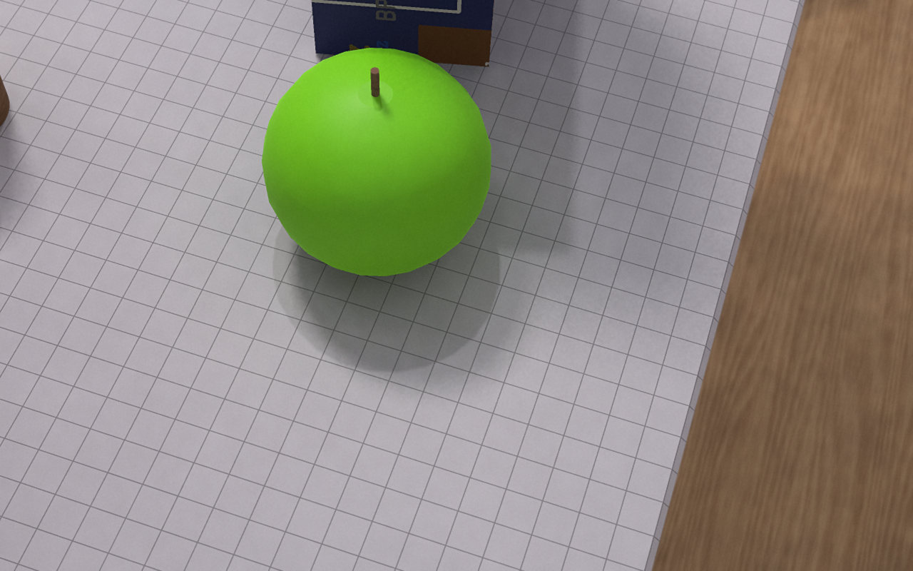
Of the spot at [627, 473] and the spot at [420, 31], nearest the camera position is the spot at [627, 473].
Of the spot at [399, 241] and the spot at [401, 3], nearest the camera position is the spot at [399, 241].
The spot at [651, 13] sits 509 mm from the camera.
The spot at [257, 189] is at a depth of 461 mm.
